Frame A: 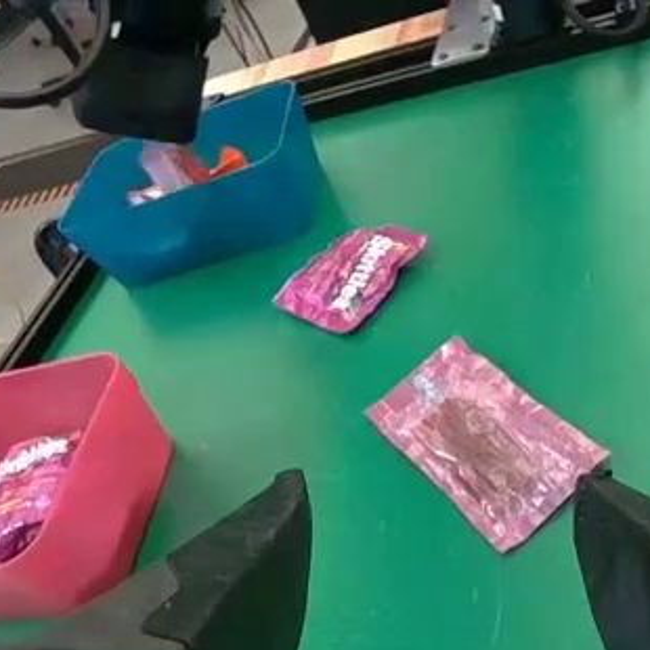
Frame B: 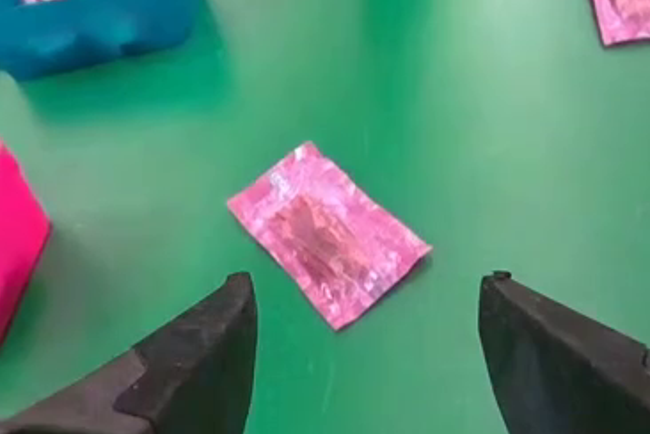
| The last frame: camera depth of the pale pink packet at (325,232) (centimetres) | 31.3 |
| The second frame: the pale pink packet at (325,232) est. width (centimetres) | 6.0 |
